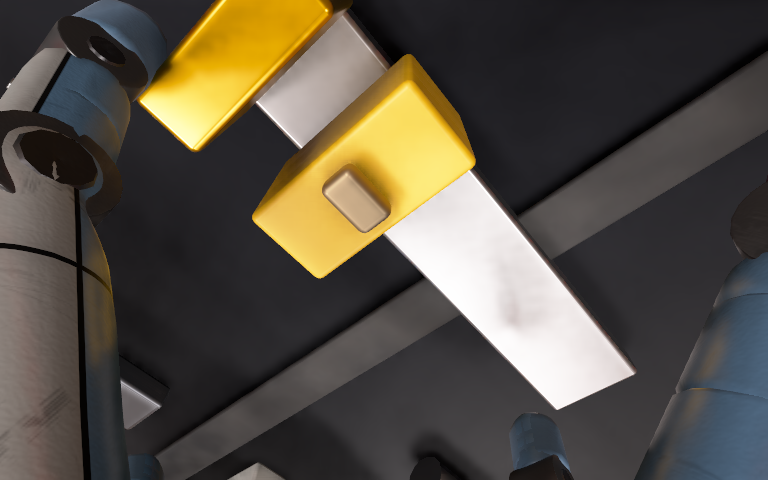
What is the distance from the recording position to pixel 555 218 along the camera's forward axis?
0.16 metres

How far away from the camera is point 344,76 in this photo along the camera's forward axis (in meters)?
0.14

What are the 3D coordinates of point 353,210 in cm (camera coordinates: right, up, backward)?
(-0.7, 0.7, -10.7)

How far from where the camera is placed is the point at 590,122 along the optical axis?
0.500ft

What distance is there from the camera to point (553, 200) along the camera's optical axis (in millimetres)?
161

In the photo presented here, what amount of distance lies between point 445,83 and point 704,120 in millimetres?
83

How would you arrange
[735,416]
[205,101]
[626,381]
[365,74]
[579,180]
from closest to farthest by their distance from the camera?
[735,416] → [205,101] → [365,74] → [579,180] → [626,381]

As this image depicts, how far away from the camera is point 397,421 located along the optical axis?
234mm

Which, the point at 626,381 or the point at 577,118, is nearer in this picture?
the point at 577,118

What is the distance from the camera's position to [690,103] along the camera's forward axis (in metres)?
0.14

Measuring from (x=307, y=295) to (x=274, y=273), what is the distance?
17mm

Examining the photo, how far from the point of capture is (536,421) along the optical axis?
6.38 inches

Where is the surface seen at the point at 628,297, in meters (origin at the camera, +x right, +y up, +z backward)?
(0.101, -0.024, -0.188)

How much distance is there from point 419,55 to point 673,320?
0.504 feet

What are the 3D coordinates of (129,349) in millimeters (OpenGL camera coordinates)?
(-121, -52, -216)

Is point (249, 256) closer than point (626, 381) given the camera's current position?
Yes

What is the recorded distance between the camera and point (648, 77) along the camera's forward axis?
0.14 meters

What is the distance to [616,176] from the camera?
0.510 feet

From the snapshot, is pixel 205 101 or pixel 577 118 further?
pixel 577 118

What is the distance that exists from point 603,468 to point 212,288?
0.23 meters

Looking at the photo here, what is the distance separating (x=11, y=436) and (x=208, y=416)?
221mm

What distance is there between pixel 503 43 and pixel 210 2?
3.59 inches

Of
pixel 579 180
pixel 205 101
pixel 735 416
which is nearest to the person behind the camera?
pixel 735 416
